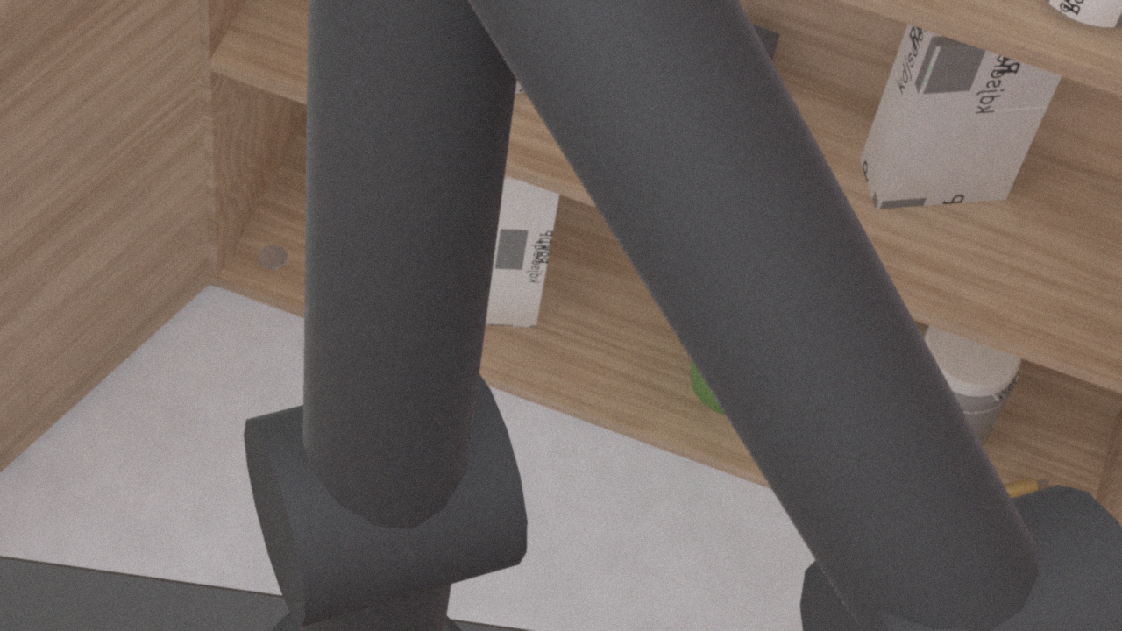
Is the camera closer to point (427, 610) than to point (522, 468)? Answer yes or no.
yes
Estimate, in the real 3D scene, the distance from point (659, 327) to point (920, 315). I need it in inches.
Best guess: 12.7 inches.
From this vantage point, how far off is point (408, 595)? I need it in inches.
I'd say 23.1 inches.
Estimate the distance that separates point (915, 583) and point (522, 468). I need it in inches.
That's roughly 47.4 inches.
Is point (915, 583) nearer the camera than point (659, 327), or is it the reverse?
That would be point (915, 583).
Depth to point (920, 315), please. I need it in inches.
The depth is 57.1 inches.
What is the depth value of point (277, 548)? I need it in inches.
Roughly 23.2 inches from the viewpoint.
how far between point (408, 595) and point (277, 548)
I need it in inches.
~1.4 inches
